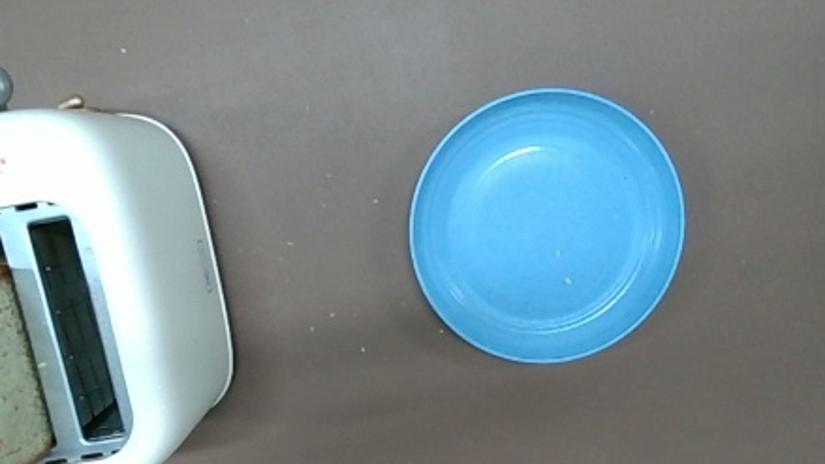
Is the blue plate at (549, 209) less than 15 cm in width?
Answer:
No
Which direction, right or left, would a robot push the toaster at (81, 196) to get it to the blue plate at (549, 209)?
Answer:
right
